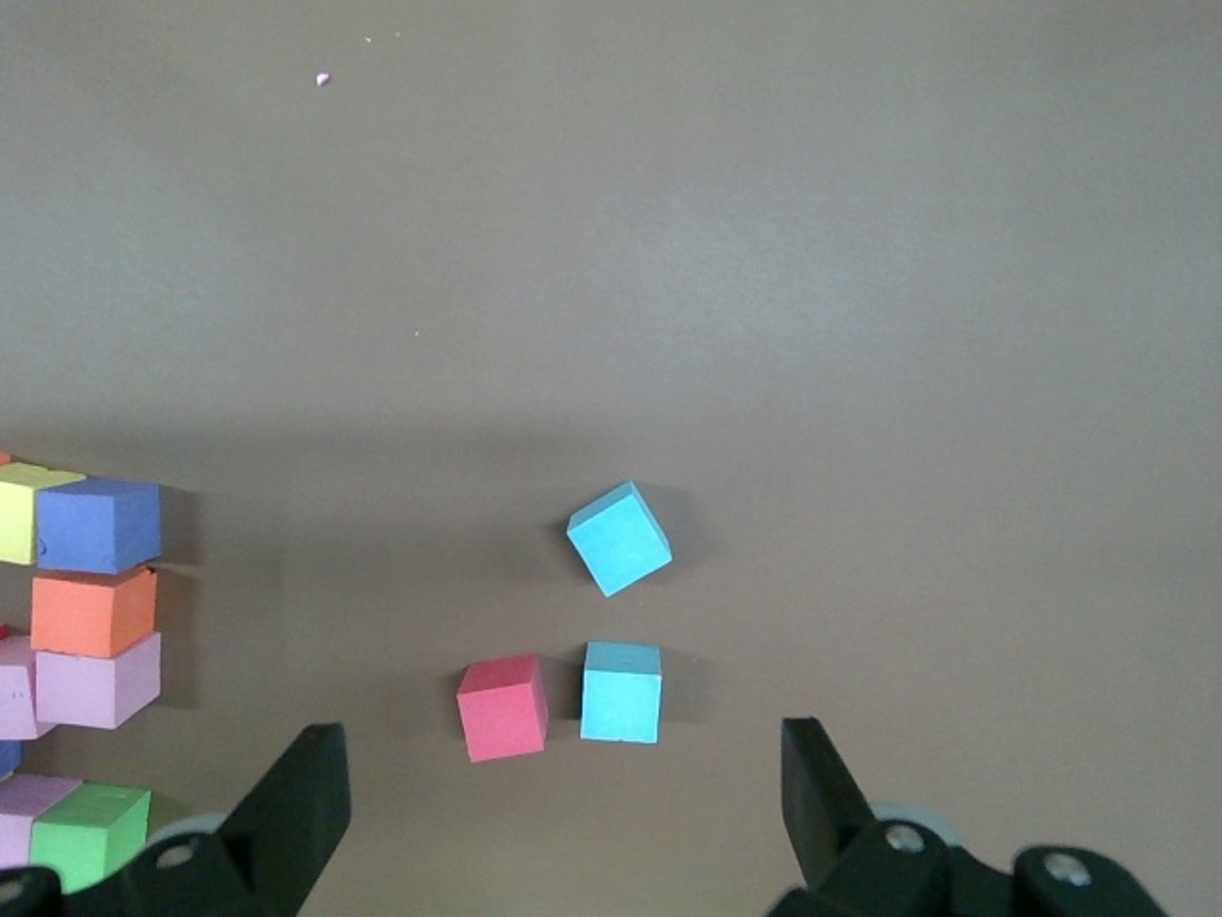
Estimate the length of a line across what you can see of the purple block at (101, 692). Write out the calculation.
Physical size ≈ 5.7 cm
Edge pixels: (96, 660), (108, 728)
Size in pixels = √((108 - 96)² + (728 - 660)²) = 69 px
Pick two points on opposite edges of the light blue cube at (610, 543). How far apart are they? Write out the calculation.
Physical size ≈ 6.3 cm
Edge pixels: (583, 560), (653, 518)
Size in pixels = √((653 - 583)² + (560 - 518)²) = 82 px
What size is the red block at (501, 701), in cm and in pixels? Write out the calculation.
Physical size ≈ 7.6 cm
Edge pixels: (495, 661), (511, 756)
Size in pixels = √((511 - 495)² + (756 - 661)²) = 96 px
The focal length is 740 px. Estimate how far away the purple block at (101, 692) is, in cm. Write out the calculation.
Distance from the camera = focal length · physical size / size in pixels = 740 · 5.7 / 69 = 61.1 cm
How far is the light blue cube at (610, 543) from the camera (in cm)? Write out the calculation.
Distance from the camera = focal length · physical size / size in pixels = 740 · 6.3 / 82 = 56.9 cm
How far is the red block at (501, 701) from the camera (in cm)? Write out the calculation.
Distance from the camera = focal length · physical size / size in pixels = 740 · 7.6 / 96 = 58.6 cm
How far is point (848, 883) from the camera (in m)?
0.095
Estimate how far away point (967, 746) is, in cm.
64.9
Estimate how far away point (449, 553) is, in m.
0.623
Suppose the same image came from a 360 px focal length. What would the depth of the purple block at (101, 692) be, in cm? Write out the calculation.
Distance from the camera = focal length · physical size / size in pixels = 360 · 5.7 / 69 = 29.7 cm
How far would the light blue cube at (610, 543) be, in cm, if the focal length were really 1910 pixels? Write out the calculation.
Distance from the camera = focal length · physical size / size in pixels = 1910 · 6.3 / 82 = 146.7 cm
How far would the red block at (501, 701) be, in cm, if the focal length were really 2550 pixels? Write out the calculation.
Distance from the camera = focal length · physical size / size in pixels = 2550 · 7.6 / 96 = 201.9 cm
